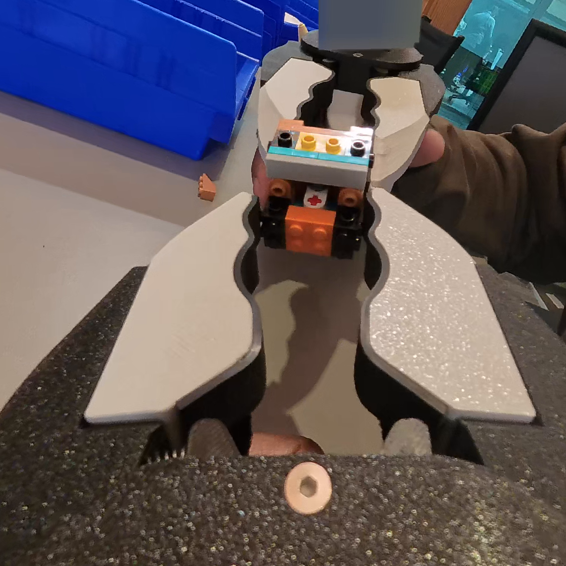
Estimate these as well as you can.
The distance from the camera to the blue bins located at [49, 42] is 26 cm.
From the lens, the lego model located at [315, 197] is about 13 cm away.
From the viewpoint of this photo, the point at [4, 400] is 16 cm away.
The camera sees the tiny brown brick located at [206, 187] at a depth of 29 cm.
